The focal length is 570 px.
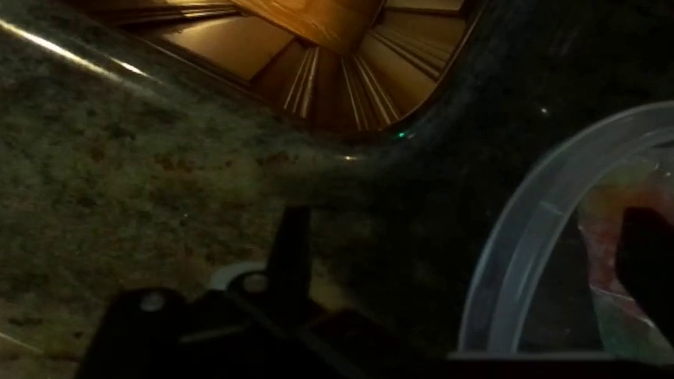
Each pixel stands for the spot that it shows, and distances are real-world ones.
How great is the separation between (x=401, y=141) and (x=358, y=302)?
8.1 centimetres

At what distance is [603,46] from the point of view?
9.45 inches

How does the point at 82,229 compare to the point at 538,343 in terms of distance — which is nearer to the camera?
the point at 82,229

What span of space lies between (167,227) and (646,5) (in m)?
0.230

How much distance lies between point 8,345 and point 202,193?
4.84 inches

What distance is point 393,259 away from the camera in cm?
27.0

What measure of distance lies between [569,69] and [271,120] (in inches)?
5.20

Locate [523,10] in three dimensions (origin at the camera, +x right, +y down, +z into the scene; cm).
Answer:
(7.9, -7.5, 23.7)

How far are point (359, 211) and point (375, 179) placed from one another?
1.7cm

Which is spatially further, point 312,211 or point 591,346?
point 591,346

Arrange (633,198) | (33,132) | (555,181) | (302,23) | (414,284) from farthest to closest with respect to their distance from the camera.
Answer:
(302,23)
(414,284)
(33,132)
(633,198)
(555,181)

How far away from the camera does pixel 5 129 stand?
0.247 metres

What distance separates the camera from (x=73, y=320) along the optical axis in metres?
0.277

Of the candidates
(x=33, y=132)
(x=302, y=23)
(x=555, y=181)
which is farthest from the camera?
(x=302, y=23)

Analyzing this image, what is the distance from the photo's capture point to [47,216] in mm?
260

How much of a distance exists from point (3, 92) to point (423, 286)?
204 millimetres

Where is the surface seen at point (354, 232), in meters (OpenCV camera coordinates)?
(0.008, 0.020, 0.265)

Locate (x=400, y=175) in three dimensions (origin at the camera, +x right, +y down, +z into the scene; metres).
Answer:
(0.029, -0.007, 0.257)

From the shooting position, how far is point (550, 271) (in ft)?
0.893

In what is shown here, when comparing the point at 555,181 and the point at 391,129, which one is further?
the point at 391,129

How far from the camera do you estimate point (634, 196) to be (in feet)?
0.702

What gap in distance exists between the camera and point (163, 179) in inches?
10.07

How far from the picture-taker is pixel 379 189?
0.849 feet
